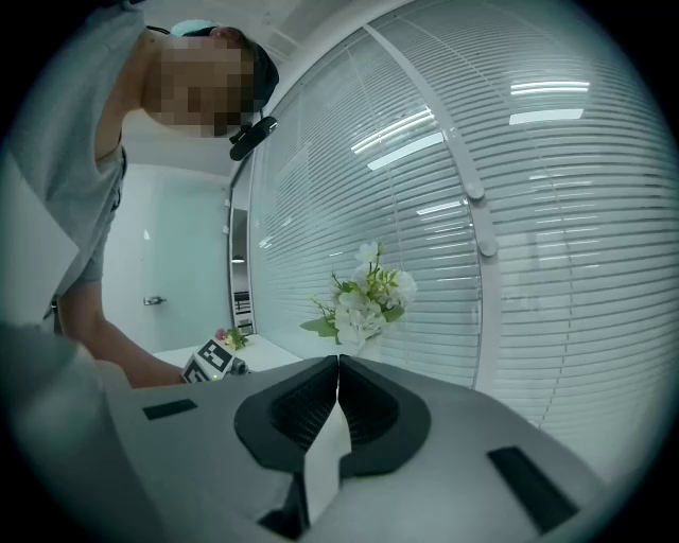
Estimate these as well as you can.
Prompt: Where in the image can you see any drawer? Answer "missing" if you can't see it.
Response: missing

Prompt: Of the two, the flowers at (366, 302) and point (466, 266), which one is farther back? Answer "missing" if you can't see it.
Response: Point (466, 266)

